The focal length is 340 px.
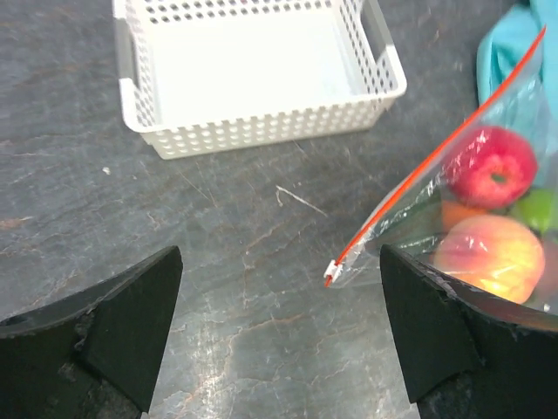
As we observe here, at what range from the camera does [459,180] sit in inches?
12.27

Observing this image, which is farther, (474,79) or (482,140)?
(474,79)

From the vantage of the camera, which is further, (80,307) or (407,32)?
(407,32)

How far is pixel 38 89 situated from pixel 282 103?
0.31 m

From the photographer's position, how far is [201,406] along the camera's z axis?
0.33m

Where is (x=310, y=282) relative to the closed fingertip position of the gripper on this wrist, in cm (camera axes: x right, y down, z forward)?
(3.2, 6.2, 22.6)

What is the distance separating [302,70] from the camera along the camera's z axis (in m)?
0.46

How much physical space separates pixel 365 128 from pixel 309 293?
220mm

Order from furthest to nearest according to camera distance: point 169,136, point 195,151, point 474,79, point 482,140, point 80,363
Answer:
point 474,79 → point 195,151 → point 169,136 → point 482,140 → point 80,363

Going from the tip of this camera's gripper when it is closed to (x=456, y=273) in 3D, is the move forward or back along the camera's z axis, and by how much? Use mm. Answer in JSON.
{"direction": "forward", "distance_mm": 107}

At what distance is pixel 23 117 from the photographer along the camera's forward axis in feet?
1.34

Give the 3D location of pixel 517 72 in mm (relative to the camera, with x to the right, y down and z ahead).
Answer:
(187, -110, 270)

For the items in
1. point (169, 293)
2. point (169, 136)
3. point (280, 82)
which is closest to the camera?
point (169, 293)

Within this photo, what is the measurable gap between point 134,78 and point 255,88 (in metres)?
0.15

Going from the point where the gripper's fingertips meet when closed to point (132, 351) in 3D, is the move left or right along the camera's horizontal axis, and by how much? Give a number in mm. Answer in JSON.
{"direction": "left", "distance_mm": 42}

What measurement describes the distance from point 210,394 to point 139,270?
10.86 inches

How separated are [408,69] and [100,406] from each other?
1.690ft

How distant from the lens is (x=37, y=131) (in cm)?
40.5

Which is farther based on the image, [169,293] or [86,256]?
[86,256]

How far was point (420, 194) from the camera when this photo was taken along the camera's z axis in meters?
0.28

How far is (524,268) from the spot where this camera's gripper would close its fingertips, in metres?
0.21

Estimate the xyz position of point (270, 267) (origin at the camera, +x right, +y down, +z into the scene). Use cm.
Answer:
(-1.5, 6.5, 37.7)

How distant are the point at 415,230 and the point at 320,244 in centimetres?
12.6

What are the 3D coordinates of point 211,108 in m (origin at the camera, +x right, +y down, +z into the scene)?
(-0.092, -0.126, 0.428)

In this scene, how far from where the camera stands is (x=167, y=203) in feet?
1.28

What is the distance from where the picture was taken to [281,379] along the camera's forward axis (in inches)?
13.51

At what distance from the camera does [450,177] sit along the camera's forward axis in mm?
313
